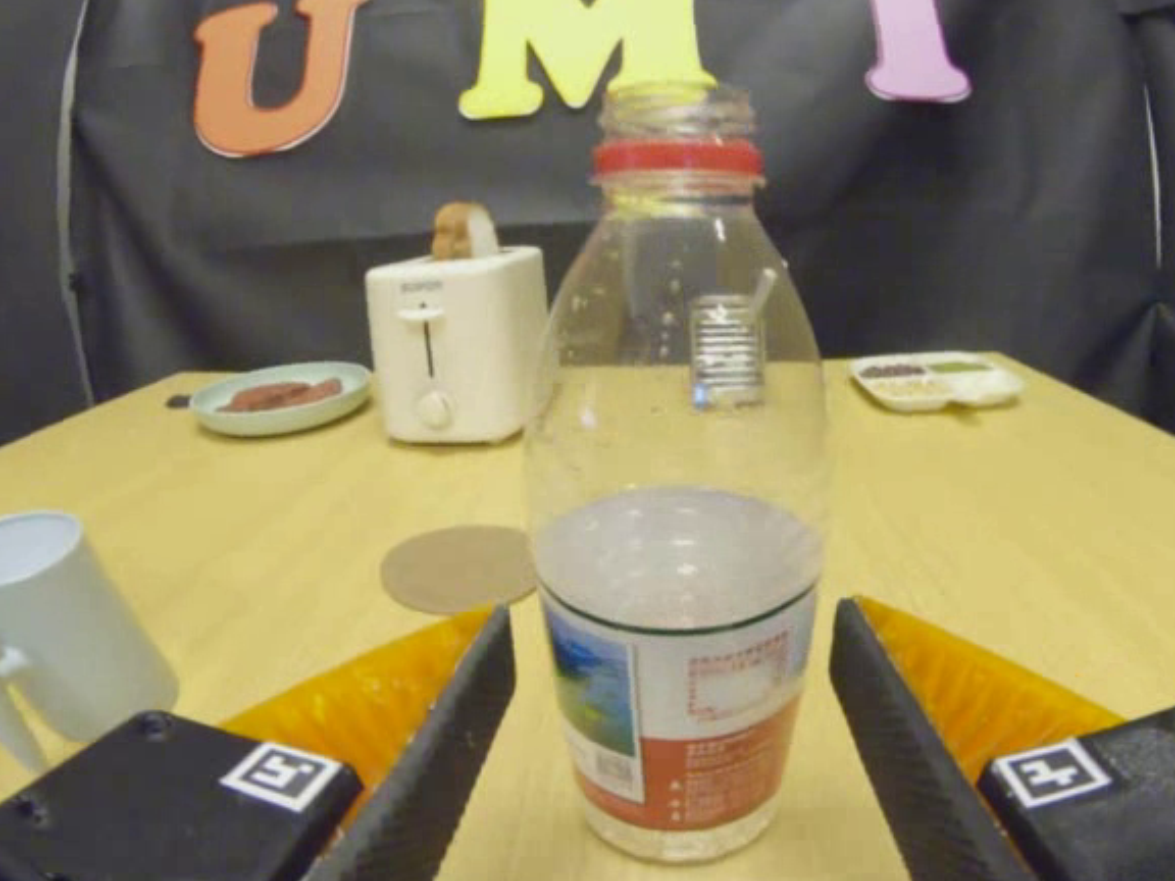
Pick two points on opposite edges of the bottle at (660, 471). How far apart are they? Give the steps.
True size ~ 5.8 cm
Edges: (527, 471), (827, 471)
Apparent size = 827 - 527 = 300 px
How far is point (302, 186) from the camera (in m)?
0.827
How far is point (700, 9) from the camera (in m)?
0.798
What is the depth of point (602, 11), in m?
0.799
